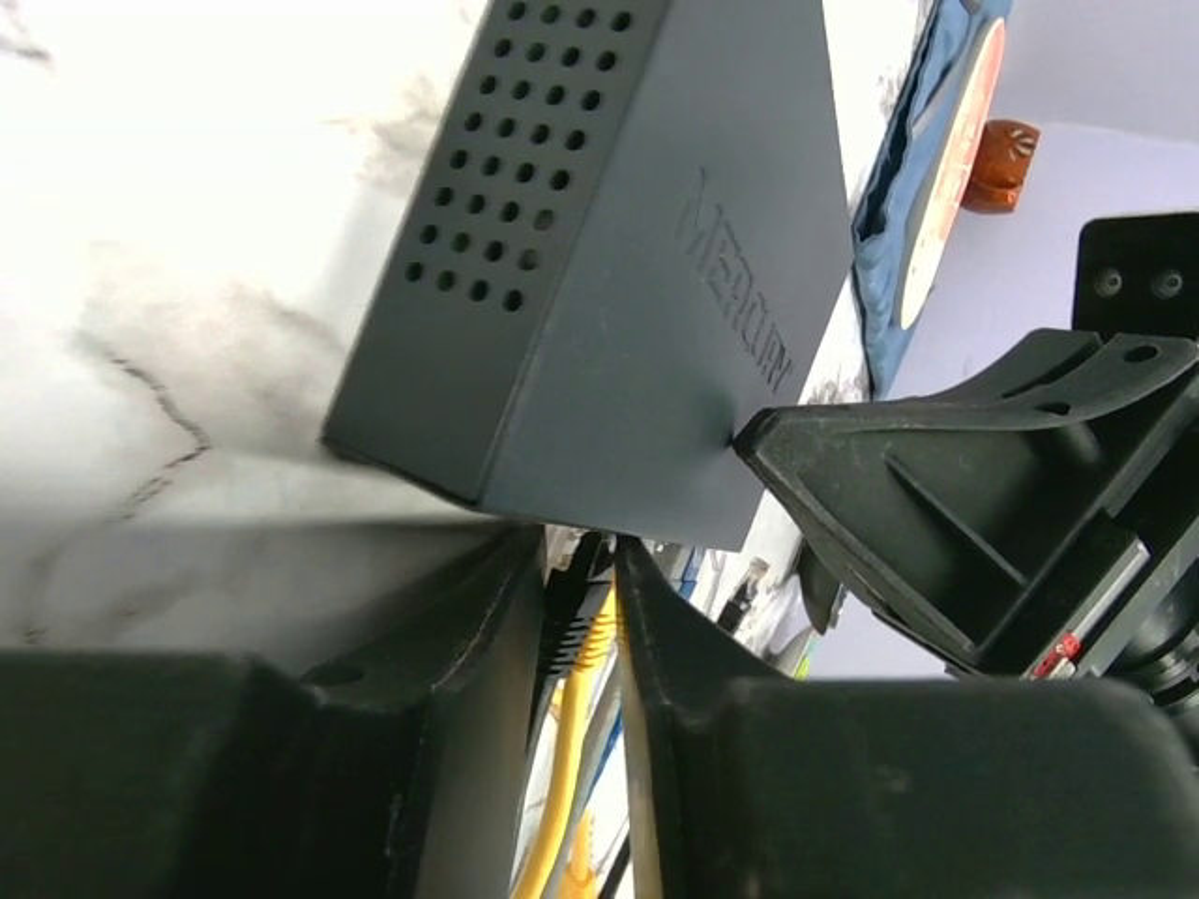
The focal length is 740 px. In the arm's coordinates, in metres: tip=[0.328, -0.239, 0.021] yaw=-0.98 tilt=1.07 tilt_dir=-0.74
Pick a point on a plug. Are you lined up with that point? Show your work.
Plug: pixel (572, 615)
Where the gripper would land, going straight down: (573, 550)
Error right in the picture ≈ -0.010 m
Error up in the picture ≈ -0.006 m
Picture right, in the arm's axes = (cos(yaw), sin(yaw)) = (cos(-0.98), sin(-0.98)) = (0.557, -0.830)
Picture up, in the arm's axes = (-sin(yaw), cos(yaw)) = (0.830, 0.557)
Move = error right * picture right + error up * picture up = -0.010 * (0.557, -0.830) + (-0.006) * (0.830, 0.557) = (-0.011, 0.005) m
New position = tip + move = (0.328, -0.239) + (-0.011, 0.005) = (0.317, -0.234) m
Length of the move = sqrt((-0.011)^2 + 0.005^2) = 0.012 m
Lined up (within 0.02 m)? 0.012 < 0.02, so yes
